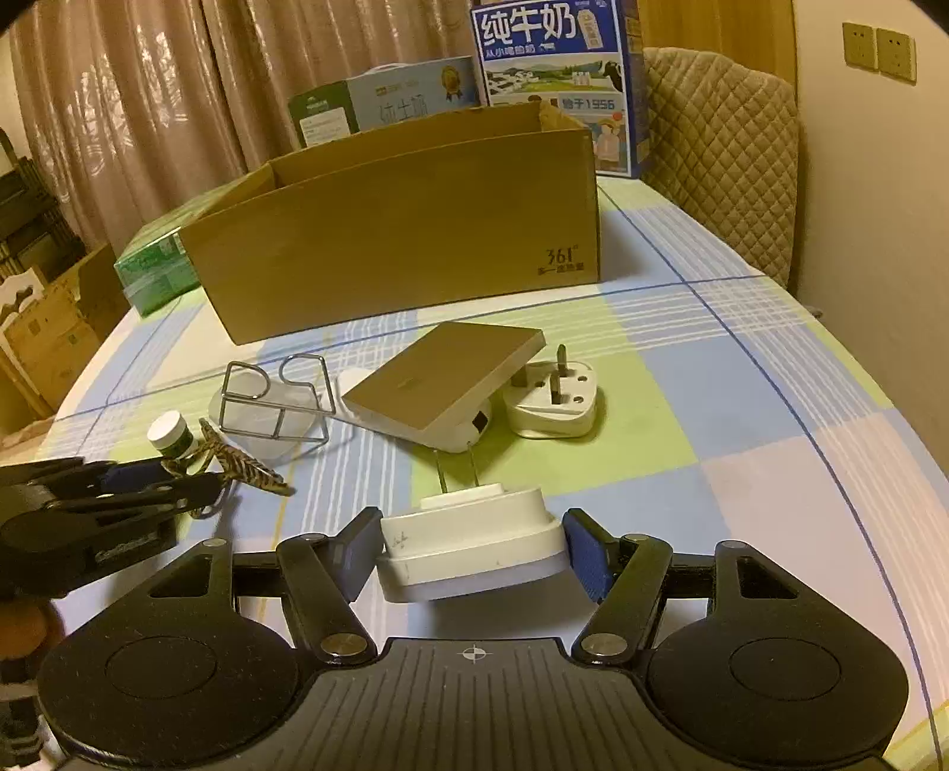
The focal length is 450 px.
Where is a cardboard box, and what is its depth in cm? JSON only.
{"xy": [479, 201], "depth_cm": 28.8}
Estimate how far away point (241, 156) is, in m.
1.194
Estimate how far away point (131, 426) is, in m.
0.319
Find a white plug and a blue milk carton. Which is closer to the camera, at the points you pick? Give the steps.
White plug: at (551, 397), depth ≈ 22.1 cm
Blue milk carton: at (575, 54), depth ≈ 42.9 cm
Depths: 22.1 < 42.9
Closer to the camera: white plug
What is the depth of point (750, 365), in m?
0.244
